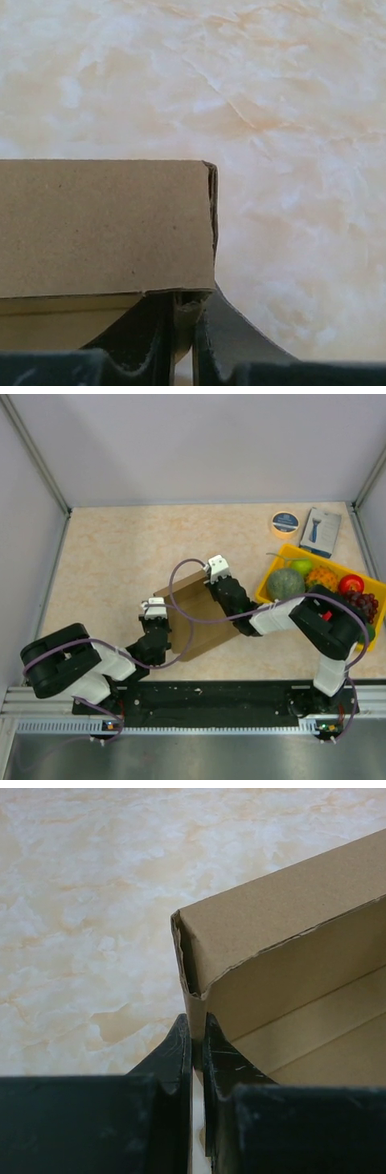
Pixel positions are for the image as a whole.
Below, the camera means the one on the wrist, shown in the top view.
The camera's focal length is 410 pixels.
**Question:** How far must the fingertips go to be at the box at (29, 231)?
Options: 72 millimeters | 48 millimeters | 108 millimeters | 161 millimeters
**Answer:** 72 millimeters

